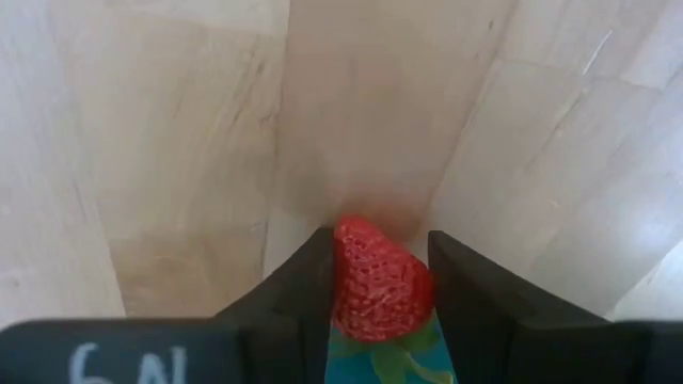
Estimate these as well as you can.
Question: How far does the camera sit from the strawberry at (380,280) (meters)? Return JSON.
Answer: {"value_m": 0.091}

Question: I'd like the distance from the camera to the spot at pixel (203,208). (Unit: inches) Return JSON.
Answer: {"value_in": 4.1}

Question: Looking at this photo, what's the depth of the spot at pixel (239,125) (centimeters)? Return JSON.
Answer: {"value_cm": 9.0}

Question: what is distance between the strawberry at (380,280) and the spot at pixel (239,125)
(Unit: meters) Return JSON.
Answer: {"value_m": 0.055}

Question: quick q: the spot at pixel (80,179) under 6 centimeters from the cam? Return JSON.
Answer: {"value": false}

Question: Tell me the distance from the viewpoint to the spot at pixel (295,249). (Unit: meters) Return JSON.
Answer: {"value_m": 0.117}

